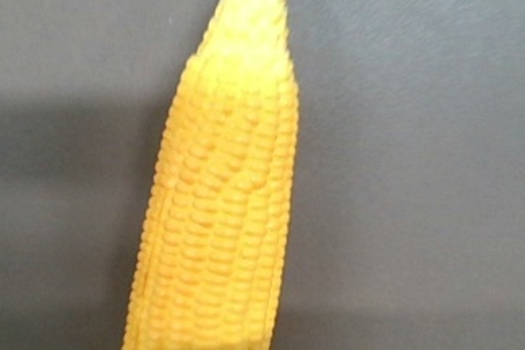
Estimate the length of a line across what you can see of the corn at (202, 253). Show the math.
Physical size ≈ 4.4 cm
Endpoints: (142, 242), (282, 268)
Size in pixels = √((282 − 142)² + (268 − 242)²) = 142 px
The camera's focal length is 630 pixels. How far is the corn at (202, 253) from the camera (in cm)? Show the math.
Depth = focal length × physical size ÷ size in pixels = 630 × 4.4 ÷ 142 = 19.5 cm
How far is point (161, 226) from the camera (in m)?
0.188
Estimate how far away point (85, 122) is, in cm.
21.7
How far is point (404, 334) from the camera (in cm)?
23.2
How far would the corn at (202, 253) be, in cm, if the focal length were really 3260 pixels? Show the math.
Depth = focal length × physical size ÷ size in pixels = 3260 × 4.4 ÷ 142 = 101.0 cm
